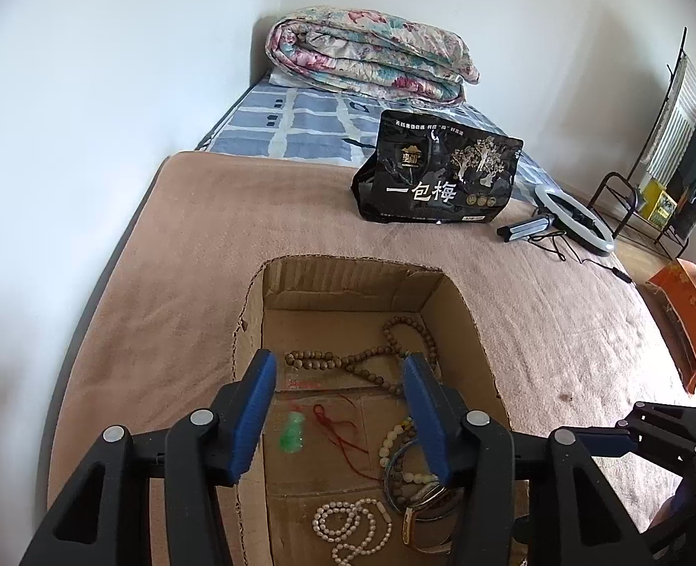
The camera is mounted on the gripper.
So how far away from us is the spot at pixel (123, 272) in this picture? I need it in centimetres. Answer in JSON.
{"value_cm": 26.1}
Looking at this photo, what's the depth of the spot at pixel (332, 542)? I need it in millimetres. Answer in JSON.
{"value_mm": 153}
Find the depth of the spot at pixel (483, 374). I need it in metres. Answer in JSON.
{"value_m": 0.214}
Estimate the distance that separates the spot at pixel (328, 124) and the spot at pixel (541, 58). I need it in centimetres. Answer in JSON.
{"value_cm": 150.1}
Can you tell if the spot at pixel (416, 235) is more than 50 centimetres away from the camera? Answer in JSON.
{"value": false}
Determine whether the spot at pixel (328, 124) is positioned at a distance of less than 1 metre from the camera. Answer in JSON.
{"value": true}
